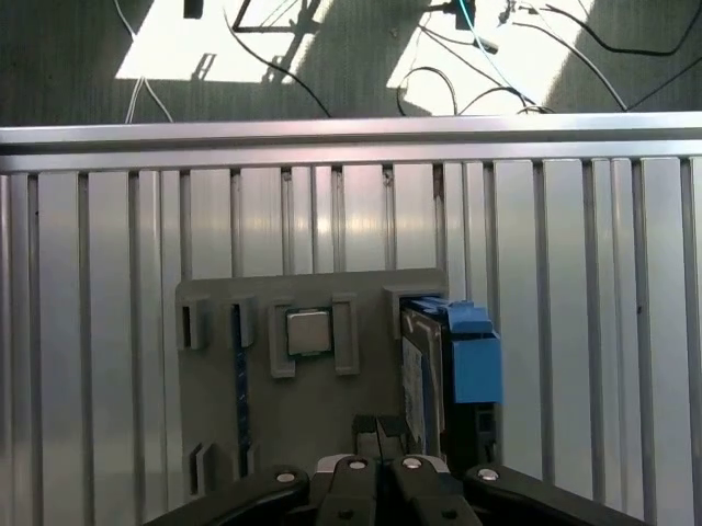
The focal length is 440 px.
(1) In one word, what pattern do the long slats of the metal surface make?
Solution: Stripes
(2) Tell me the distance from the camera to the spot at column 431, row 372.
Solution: Estimated at 20.1 centimetres.
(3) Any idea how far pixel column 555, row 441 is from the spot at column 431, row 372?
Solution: Roughly 20.7 centimetres.
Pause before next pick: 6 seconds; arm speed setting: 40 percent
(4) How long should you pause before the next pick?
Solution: I should pause for 6 seconds before the next pick.
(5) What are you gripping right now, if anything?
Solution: Nothing that can be seen
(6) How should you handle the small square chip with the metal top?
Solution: Grip it gently by its edges and lift it straight up, without touching its underside.
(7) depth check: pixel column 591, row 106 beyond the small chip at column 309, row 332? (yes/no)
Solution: Yes
